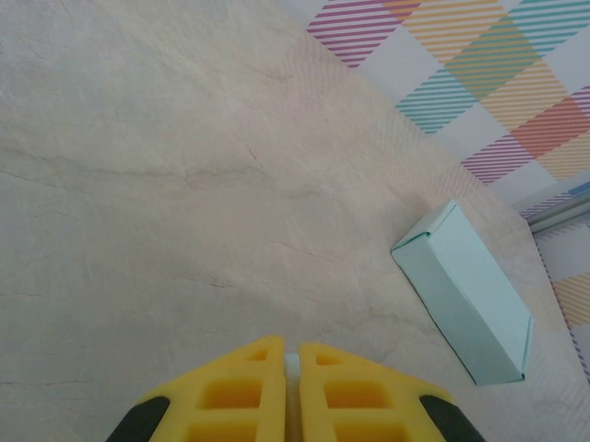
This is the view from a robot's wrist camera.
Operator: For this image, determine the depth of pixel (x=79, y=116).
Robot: 20.5 cm
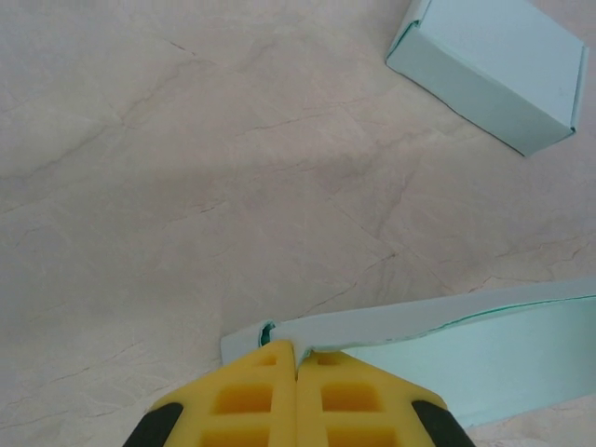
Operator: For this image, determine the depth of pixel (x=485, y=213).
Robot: 28.4 cm
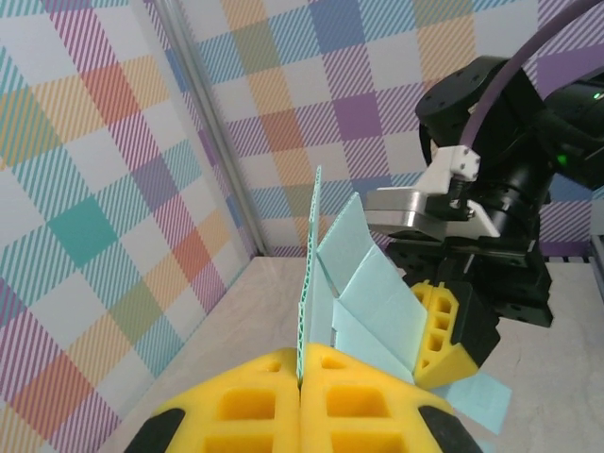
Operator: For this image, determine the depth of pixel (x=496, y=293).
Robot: 25.1 cm
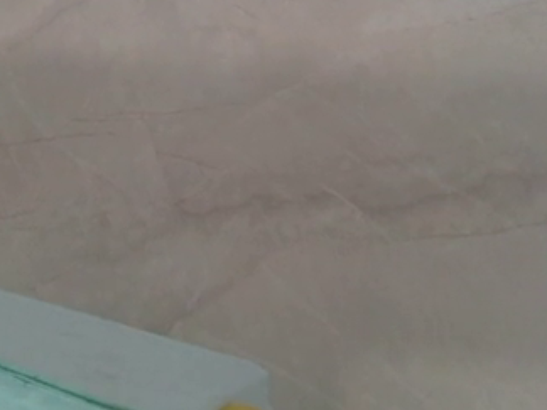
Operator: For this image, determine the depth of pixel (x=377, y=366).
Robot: 20.5 cm
